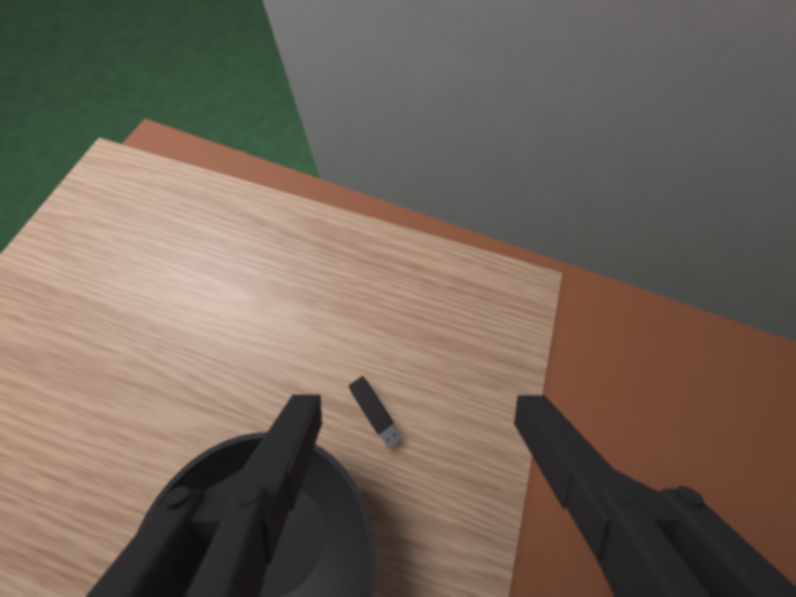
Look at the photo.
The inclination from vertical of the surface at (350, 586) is 41 deg.
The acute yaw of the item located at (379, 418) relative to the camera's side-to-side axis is 55 deg.
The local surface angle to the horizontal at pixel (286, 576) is 0 deg.
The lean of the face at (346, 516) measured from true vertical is 47 deg.
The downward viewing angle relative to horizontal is 71 deg.
